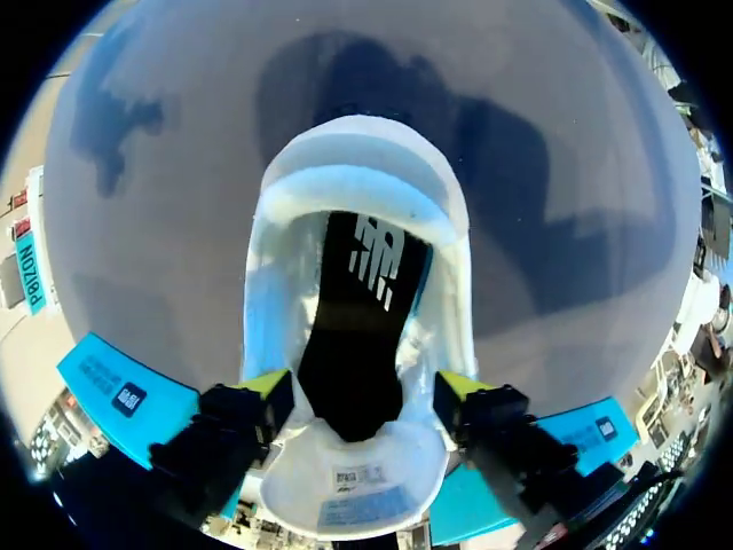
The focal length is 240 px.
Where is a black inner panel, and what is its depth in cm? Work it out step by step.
Pixel: (361, 308)
Edge pixels: (314, 320), (400, 336)
Size in pixels = √((400 - 314)² + (336 - 320)²) = 87 px
True size ≈ 5.2 cm
Distance = focal length × true size / size in pixels = 240 × 5.2 / 87 = 14.3 cm
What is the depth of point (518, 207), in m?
0.148
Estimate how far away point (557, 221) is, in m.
0.148
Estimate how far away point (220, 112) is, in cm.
12.6
